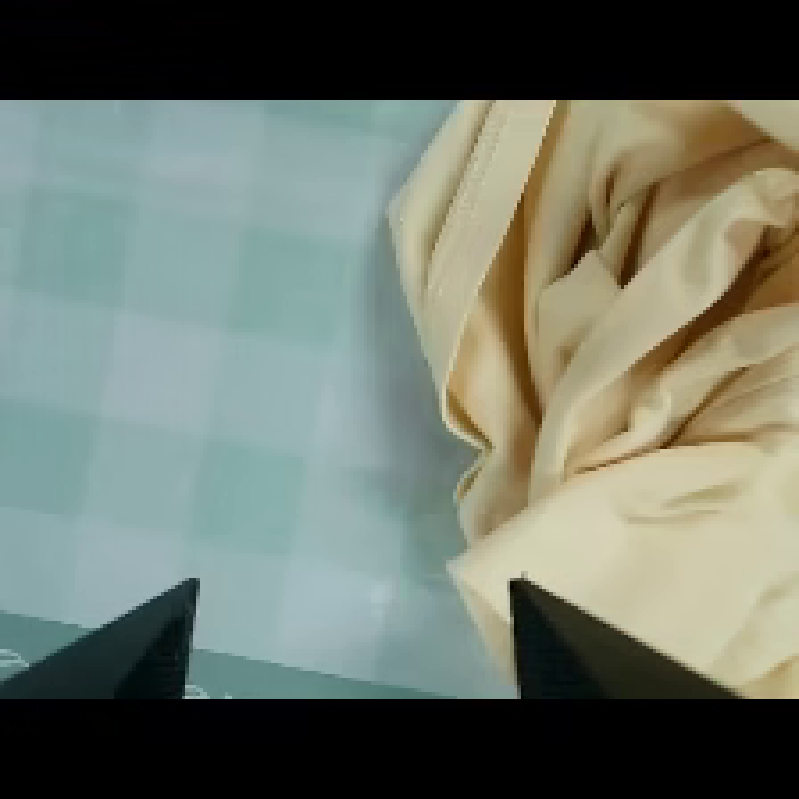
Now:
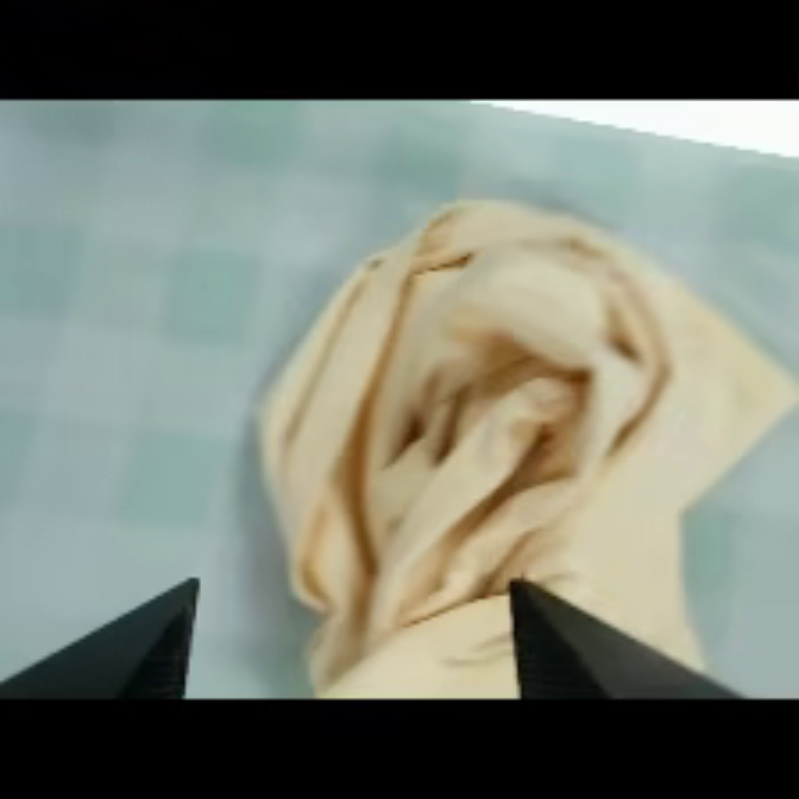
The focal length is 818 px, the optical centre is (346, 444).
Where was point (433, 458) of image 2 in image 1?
[612, 273]
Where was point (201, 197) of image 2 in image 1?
out of view
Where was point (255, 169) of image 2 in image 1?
out of view
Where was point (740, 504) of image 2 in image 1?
out of view
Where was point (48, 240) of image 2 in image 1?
out of view
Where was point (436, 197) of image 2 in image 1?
out of view
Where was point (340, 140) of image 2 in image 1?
out of view
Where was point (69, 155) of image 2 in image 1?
out of view
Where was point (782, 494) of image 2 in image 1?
out of view
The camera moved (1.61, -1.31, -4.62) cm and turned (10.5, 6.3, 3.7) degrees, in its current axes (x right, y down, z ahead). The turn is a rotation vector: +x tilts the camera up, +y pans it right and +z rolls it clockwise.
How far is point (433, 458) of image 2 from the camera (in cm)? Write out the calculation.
In image 1: (612, 273)
Lens distortion: small
With the camera's turn undone = (612, 273) rotated by (-10.5, -6.3, -3.7) degrees = (505, 415)
Shift in x = 505 - 433 = 72 px
Pixels from centre = 505 - 346 = 159 px
Depth = (focal length × move right - pixels from centre × move ahead) / shift = (818 × 1.61 - 159 × (-4.62)) / 72 = (1316.98 - (-734.58)) / 72 = 2051.56 / 72 = 28.5 cm
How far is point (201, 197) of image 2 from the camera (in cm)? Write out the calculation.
In image 1: out of view, so can't triangulate
Depth ≈ 36.3 cm
